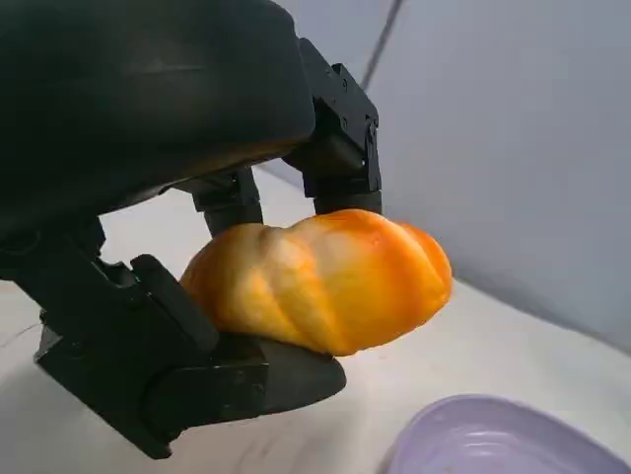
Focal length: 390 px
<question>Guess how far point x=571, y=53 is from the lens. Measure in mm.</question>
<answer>325mm</answer>
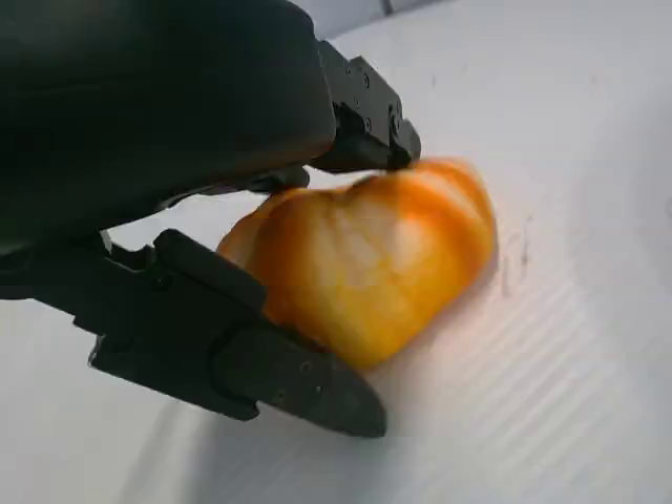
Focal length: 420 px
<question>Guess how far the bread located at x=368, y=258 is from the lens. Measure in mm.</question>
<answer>124mm</answer>
